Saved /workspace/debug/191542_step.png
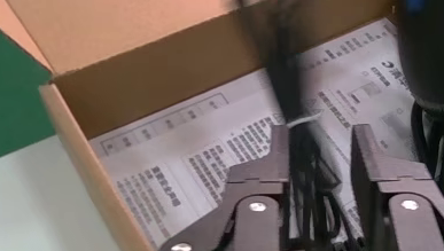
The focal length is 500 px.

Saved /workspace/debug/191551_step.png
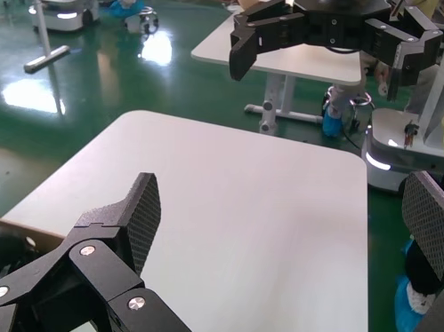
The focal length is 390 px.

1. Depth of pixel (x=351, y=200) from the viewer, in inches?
I'd estimate 29.7 inches.
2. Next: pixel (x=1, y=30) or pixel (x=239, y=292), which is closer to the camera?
Pixel (x=239, y=292) sits closer.
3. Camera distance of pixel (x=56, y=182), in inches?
29.4 inches from the camera.
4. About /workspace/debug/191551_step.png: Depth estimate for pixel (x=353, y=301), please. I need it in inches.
Looks like 22.3 inches.
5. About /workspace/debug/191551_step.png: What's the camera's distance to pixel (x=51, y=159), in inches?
Its depth is about 84.7 inches.
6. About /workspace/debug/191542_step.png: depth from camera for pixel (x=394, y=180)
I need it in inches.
Somewhere near 5.0 inches.
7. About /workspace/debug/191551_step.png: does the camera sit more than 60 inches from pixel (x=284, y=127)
Yes
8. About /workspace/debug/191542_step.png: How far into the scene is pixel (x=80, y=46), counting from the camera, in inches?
Roughly 10.1 inches.
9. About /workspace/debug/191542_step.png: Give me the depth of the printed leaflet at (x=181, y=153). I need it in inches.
Approximately 11.0 inches.
